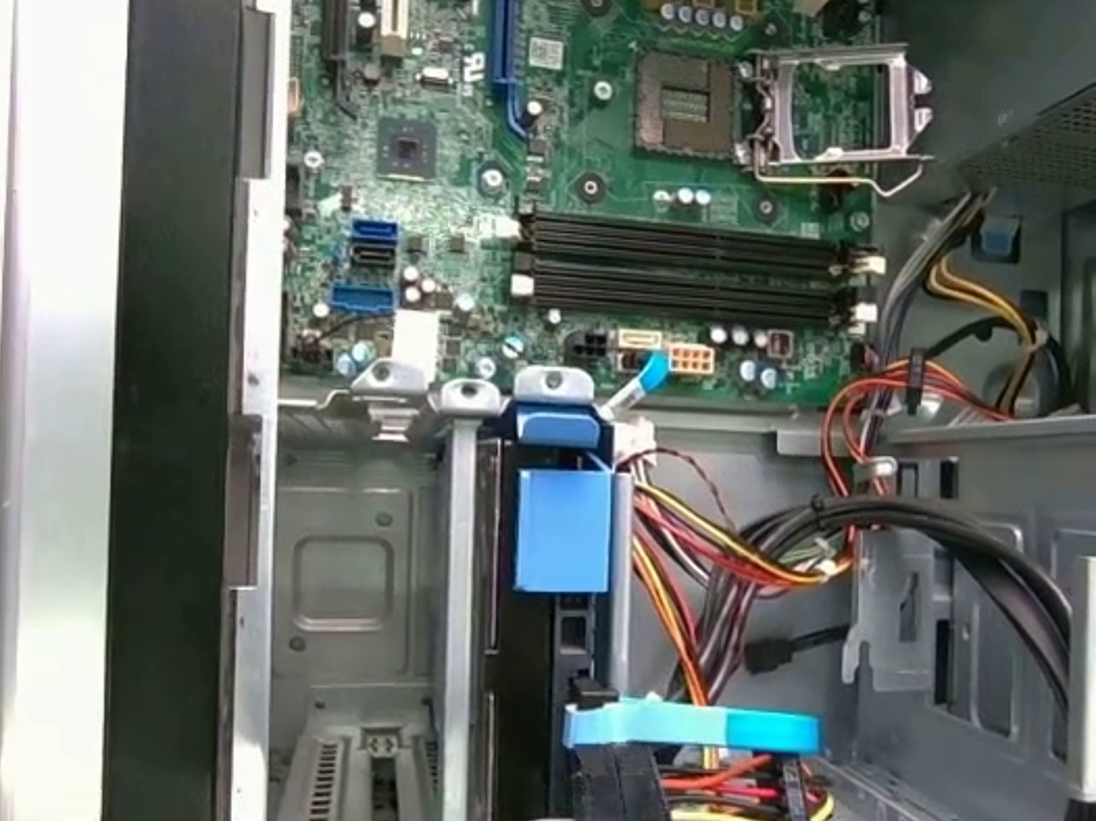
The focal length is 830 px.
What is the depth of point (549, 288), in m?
0.311
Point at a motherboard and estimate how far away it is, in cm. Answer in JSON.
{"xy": [530, 184], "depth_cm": 31.6}
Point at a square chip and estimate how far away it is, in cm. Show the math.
Position in the image: (682, 111)
Edge pixels: (683, 152), (687, 56)
Size in the image = √((687 - 683)² + (152 - 56)²) = 96 px
Actual size ≈ 3.9 cm
Depth = focal length × actual size / size in the image = 830 × 3.9 / 96 = 33.7 cm
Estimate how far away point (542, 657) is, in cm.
18.0
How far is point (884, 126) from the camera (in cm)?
33.3
